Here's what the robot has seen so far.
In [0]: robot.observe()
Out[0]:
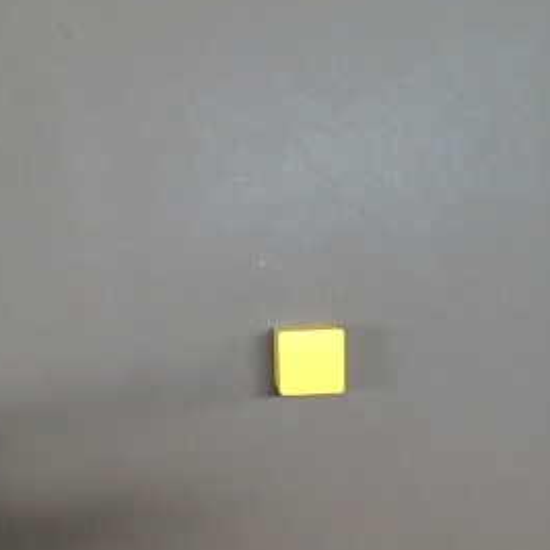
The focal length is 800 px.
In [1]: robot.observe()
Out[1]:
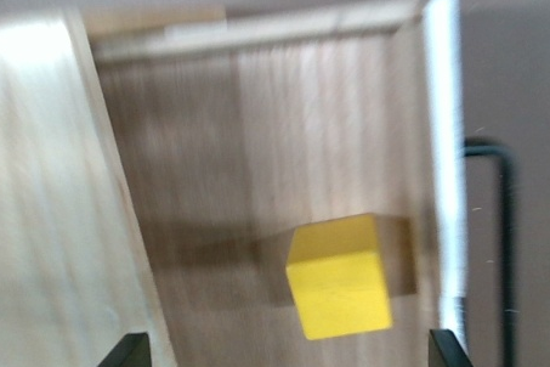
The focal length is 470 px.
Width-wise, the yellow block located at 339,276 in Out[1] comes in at 0.051 m.
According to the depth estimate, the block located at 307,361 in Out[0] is 0.609 m from the camera.
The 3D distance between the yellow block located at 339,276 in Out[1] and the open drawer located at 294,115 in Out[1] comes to 0.092 m.
